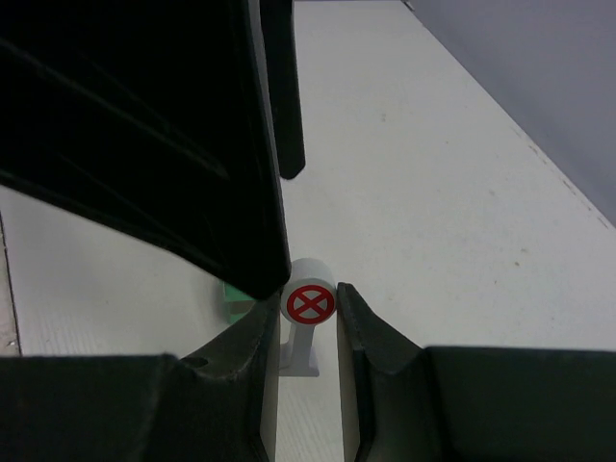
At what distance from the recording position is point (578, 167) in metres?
0.581

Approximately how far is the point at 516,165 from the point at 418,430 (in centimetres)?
61.3

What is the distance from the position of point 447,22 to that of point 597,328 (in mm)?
603

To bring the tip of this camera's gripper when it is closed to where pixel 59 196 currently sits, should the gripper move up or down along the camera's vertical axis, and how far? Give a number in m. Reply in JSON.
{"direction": "up", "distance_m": 0.026}

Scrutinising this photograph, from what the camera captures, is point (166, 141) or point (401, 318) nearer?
point (166, 141)

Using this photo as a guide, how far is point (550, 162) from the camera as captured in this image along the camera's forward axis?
0.594 m

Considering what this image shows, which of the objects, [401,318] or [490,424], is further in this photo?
[401,318]

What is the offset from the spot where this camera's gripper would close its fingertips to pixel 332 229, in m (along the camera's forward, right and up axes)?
(0.268, 0.020, 0.026)

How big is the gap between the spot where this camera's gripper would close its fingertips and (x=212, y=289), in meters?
0.219

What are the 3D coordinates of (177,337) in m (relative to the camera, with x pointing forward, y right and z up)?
(0.314, -0.115, -0.084)

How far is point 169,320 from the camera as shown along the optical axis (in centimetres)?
32.0

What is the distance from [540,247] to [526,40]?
1.174 feet

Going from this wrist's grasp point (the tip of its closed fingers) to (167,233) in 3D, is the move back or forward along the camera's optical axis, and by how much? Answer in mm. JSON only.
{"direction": "back", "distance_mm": 56}

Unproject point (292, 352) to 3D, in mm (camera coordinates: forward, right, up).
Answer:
(166, -10, -51)

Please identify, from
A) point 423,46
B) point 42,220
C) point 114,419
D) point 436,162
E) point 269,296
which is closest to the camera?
point 114,419

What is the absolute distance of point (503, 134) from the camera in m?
0.607

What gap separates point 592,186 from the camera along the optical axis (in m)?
0.570

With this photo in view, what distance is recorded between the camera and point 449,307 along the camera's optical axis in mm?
398

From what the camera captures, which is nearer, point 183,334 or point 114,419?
point 114,419

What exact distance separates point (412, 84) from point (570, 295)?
399 mm

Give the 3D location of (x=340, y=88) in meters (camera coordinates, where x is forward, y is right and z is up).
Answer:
(0.572, 0.037, 0.226)

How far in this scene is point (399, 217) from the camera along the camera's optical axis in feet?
1.483

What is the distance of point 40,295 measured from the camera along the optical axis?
30.6 cm

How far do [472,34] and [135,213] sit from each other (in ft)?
2.539

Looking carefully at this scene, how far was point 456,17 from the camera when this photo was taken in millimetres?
705

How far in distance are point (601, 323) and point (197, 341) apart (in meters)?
0.447

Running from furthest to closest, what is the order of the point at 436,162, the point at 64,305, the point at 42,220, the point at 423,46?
1. the point at 423,46
2. the point at 436,162
3. the point at 42,220
4. the point at 64,305
